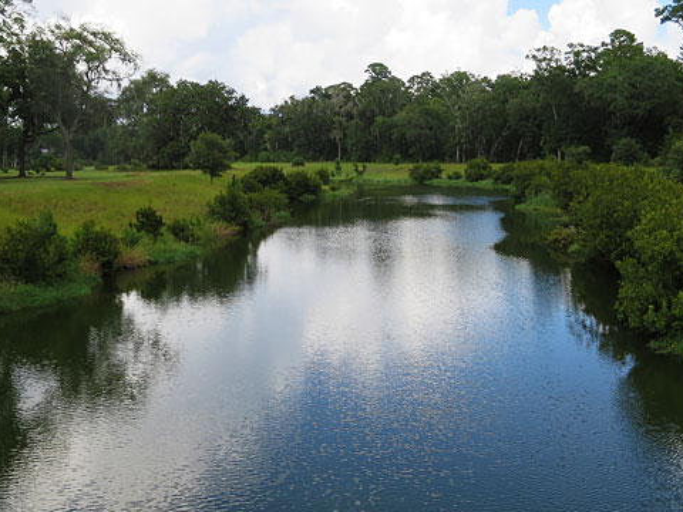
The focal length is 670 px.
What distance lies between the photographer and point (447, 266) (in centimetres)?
3071

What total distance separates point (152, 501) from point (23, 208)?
2652 cm

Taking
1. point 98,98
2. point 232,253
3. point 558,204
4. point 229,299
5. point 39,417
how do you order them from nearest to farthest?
point 39,417
point 229,299
point 232,253
point 558,204
point 98,98

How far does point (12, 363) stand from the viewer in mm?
18425

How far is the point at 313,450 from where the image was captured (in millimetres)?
12632

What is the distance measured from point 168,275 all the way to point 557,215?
31.8 m

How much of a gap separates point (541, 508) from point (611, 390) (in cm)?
583

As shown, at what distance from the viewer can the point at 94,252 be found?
2869 centimetres

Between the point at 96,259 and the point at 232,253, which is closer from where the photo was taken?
the point at 96,259

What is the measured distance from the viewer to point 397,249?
3601 centimetres

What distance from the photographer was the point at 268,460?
40.3 feet

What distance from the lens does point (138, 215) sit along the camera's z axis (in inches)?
1357

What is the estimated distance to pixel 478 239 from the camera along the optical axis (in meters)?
39.0

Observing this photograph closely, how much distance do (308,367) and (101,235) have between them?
15345 mm

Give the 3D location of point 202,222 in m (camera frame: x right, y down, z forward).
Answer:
(-8.41, -2.04, 41.08)

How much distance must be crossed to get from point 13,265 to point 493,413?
18.3 meters

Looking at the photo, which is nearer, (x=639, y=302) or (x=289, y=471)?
(x=289, y=471)

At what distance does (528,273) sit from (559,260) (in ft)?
13.4

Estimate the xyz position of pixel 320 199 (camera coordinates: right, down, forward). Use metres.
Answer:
(-2.15, -5.97, 70.88)

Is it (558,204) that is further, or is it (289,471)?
(558,204)

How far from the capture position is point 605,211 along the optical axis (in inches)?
1054

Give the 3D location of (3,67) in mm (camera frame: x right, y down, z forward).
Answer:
(-24717, -13831, 50395)

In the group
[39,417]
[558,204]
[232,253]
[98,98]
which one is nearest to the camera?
[39,417]
